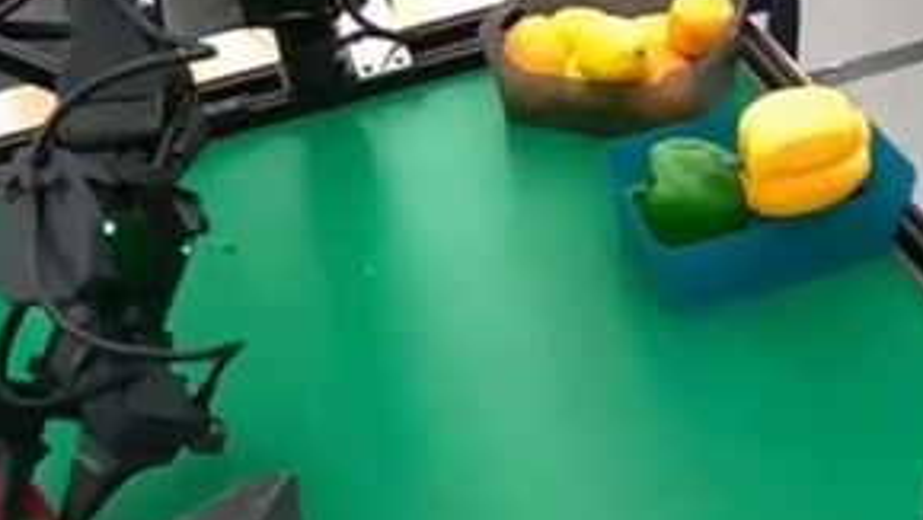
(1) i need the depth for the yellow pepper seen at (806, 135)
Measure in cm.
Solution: It's about 63.7 cm away.
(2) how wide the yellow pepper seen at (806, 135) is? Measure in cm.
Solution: Probably around 8.6 cm.
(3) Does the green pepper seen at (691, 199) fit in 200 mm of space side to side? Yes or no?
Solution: yes
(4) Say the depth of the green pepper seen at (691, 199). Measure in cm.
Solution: Looks like 65.0 cm.
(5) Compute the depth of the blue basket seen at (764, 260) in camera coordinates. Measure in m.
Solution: The depth is 0.685 m.
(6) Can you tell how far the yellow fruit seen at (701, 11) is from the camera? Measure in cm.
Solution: Roughly 79.2 cm from the viewpoint.
